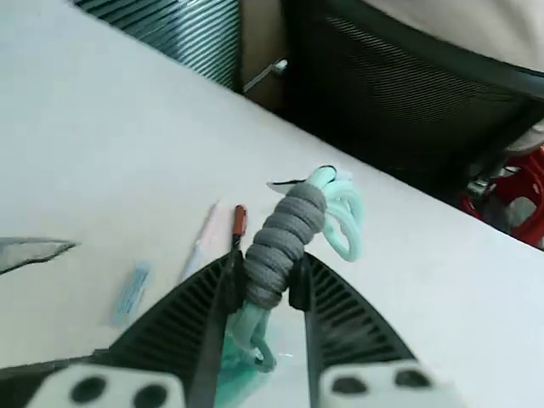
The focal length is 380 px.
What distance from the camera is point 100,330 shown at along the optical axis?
1.253ft

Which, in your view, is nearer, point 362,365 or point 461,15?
point 362,365

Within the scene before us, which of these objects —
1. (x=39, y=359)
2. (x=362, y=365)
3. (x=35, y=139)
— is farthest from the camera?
(x=35, y=139)

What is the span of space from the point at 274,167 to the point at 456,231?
0.259 m

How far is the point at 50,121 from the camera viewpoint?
52.2 cm

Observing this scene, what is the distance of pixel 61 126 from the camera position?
1.706 feet

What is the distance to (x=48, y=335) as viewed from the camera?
373 mm

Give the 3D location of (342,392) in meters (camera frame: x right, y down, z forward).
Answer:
(0.012, 0.036, 0.074)

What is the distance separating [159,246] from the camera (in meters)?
0.439

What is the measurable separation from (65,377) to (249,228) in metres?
0.396

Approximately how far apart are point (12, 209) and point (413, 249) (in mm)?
481

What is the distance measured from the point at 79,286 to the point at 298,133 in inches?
13.80

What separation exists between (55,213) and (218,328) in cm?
42.0

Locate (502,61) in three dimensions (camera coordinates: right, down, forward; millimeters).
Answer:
(277, -179, 482)

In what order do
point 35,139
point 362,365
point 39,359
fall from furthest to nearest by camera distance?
point 35,139, point 39,359, point 362,365

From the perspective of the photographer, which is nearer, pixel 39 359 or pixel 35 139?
pixel 39 359

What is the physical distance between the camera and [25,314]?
38.0cm

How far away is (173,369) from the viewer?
0.082 meters

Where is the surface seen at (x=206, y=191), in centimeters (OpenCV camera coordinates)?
(-9.7, -1.6, 49.1)

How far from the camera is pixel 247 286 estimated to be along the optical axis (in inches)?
5.26

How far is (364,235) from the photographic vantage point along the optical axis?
1.596 ft

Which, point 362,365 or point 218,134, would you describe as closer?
point 362,365

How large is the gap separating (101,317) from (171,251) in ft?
0.316
